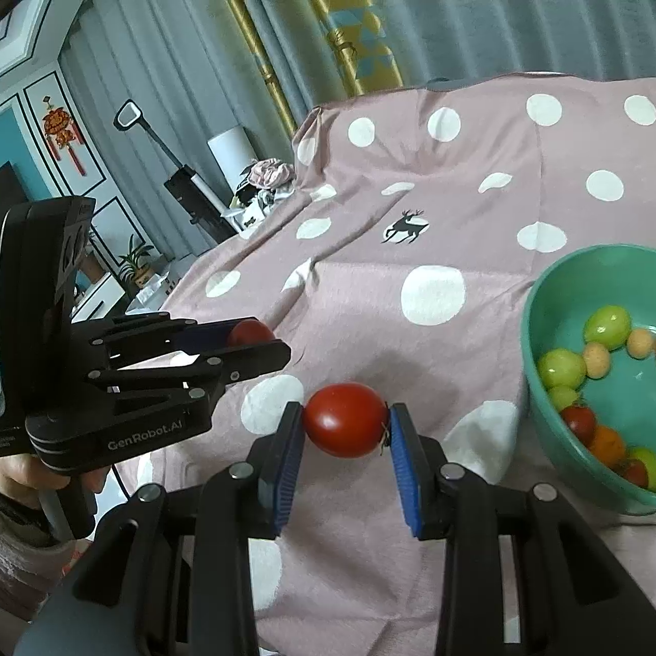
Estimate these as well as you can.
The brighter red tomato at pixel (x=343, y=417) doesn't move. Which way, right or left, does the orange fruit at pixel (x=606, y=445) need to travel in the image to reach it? left
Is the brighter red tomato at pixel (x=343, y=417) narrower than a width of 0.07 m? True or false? True
